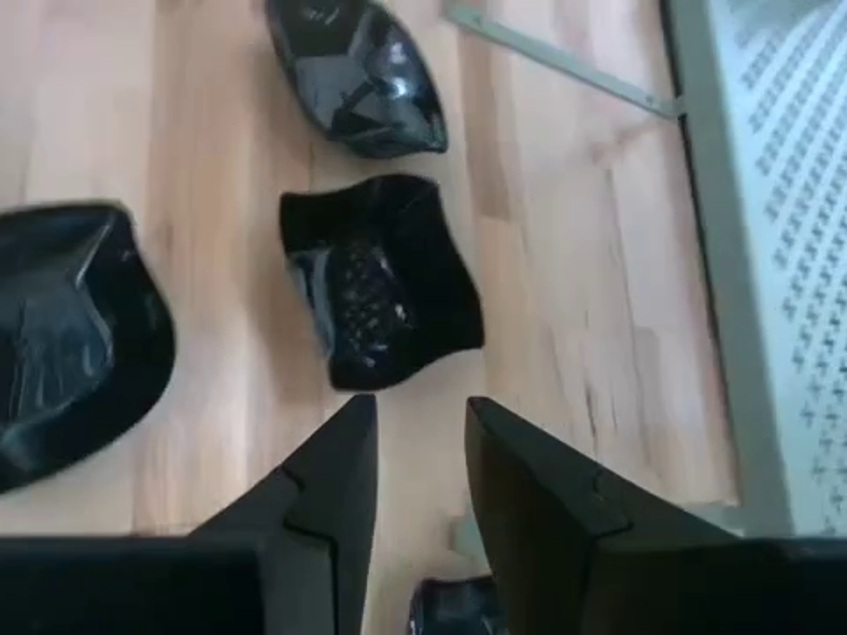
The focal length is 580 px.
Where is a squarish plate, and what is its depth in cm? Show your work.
Position in the image: (385, 281)
Opposite edges: (347, 187), (417, 373)
Span in pixels = sqrt((417 - 347)^2 + (373 - 187)^2) = 199 px
Real span ≈ 8.7 cm
Depth = focal length * real span / span in pixels = 580 * 8.7 / 199 = 25.4 cm
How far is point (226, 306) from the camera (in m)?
0.25
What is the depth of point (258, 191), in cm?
26.5
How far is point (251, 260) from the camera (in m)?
0.26
